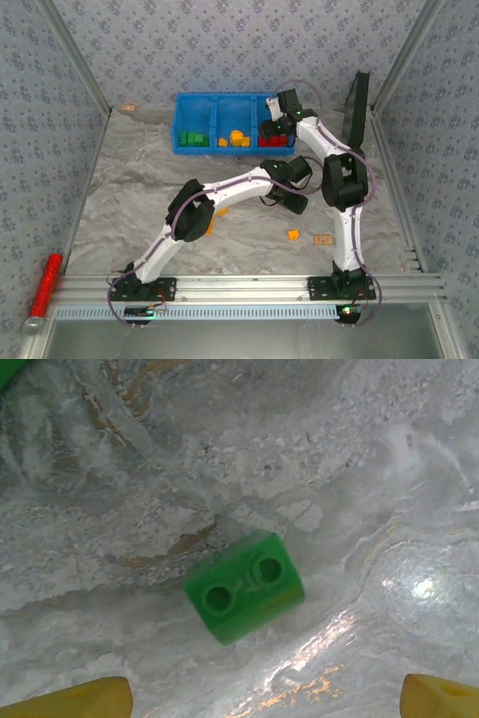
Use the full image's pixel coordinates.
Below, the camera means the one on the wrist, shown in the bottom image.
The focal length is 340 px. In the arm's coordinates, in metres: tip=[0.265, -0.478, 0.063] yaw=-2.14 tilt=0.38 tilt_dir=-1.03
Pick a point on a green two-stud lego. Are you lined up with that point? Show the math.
Green two-stud lego: at (244, 585)
Spot straight below the gripper: (246, 645)
Error right in the image: about -0.004 m
Error up in the image: about 0.029 m
Image right, in the arm's axes = (cos(yaw), sin(yaw)) = (cos(-2.14), sin(-2.14)) = (-0.539, -0.842)
Image up, in the arm's axes = (-sin(yaw), cos(yaw)) = (0.842, -0.539)
Move = error right * image right + error up * image up = -0.004 * (-0.539, -0.842) + 0.029 * (0.842, -0.539) = (0.027, -0.012) m
New position = tip + move = (0.265, -0.478) + (0.027, -0.012) = (0.292, -0.490) m
Length of the move = sqrt(0.027^2 + (-0.012)^2) = 0.030 m
Lined up (within 0.02 m)? 0.030 >= 0.02, so no
